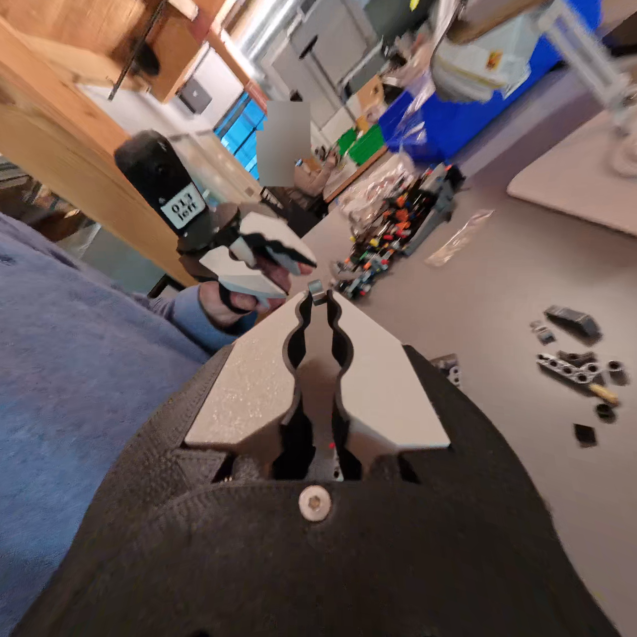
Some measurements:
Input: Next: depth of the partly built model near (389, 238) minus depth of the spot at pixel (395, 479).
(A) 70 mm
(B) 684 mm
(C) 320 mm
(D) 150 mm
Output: C
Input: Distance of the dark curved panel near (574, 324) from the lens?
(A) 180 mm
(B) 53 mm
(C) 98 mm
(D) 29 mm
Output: A
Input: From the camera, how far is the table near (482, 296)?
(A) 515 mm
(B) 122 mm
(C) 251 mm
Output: C
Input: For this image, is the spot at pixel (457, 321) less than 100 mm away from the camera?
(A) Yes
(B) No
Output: B
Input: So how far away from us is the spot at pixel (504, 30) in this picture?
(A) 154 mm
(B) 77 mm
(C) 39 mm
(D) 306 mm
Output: D
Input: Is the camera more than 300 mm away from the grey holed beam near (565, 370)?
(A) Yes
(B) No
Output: B
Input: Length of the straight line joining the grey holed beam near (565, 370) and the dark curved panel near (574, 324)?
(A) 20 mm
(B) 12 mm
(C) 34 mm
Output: C
